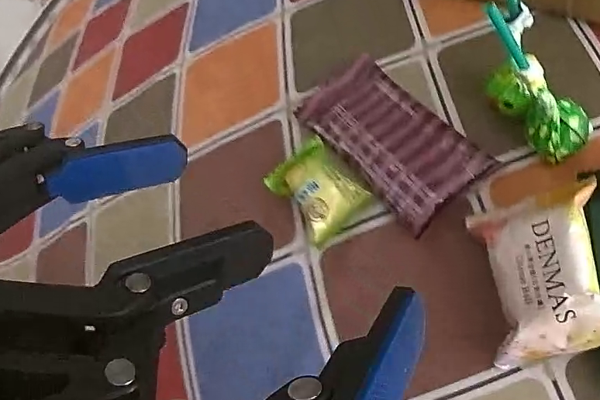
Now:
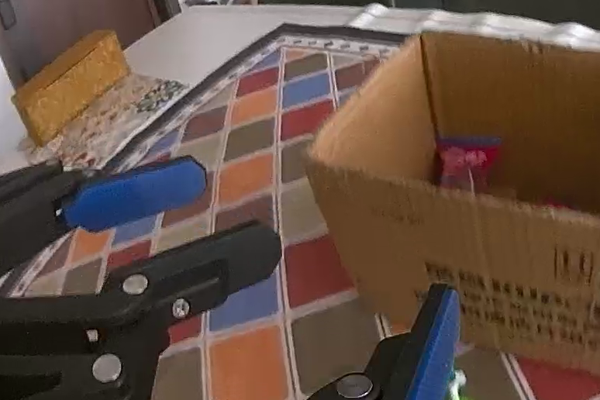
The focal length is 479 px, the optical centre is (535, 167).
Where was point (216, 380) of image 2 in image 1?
[189, 100]
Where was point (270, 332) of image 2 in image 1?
[264, 32]
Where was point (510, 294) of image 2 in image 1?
out of view
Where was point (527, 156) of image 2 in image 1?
out of view
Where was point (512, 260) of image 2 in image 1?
out of view
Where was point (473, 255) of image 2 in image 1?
out of view
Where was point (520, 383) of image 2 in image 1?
out of view
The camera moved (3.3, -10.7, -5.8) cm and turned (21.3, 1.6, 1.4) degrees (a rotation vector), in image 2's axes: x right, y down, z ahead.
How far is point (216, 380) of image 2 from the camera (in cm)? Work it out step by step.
Same point in image 1: (189, 100)
Lens distortion: too large to triangulate
Estimated depth: about 26.7 cm
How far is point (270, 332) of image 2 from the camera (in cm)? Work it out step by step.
Same point in image 1: (264, 32)
Lens distortion: too large to triangulate
Estimated depth: about 30.4 cm
